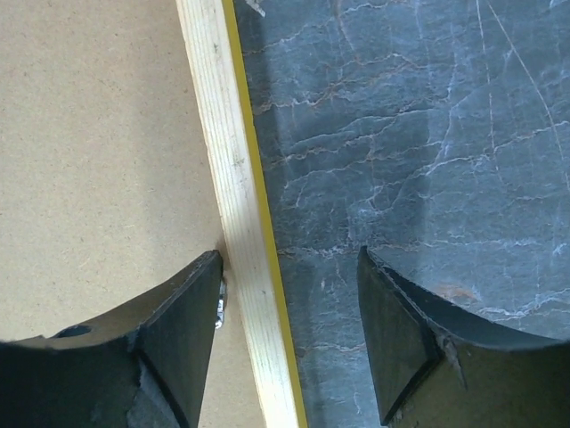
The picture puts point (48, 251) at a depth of 170mm.
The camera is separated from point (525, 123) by 142mm.
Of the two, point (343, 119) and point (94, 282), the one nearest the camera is point (343, 119).
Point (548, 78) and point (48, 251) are 213mm apart.
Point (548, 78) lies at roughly 137mm from the camera.
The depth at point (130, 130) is 154mm.
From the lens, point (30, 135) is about 158mm away.
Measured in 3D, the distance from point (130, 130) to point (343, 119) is 84mm.
